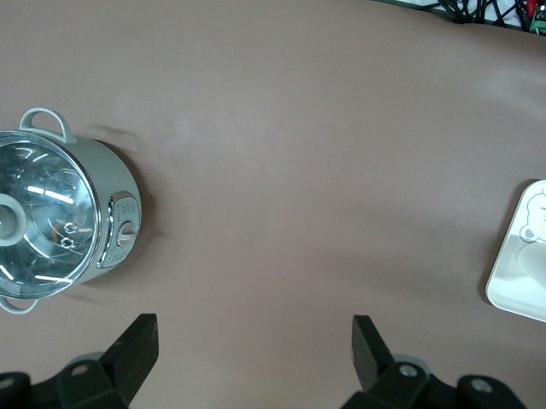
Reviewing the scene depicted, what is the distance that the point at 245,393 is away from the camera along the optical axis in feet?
2.00

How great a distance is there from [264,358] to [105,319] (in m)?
0.31

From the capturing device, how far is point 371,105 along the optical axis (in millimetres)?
536

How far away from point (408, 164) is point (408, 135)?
46 mm

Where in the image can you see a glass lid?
[52, 217]

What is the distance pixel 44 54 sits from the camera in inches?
22.51

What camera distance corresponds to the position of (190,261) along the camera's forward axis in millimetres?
590

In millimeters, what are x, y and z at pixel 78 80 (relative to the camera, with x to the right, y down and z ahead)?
(-345, -223, 572)

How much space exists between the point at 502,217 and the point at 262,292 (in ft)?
1.38

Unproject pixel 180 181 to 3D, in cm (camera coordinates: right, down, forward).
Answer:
(-16.6, -4.6, 57.6)

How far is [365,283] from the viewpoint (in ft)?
1.86

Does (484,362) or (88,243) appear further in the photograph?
(484,362)

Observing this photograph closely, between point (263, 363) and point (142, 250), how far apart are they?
0.984 ft

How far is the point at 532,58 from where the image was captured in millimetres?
509

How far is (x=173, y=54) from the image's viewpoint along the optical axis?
0.55 m

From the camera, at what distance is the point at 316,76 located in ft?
1.77

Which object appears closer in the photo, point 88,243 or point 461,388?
point 461,388
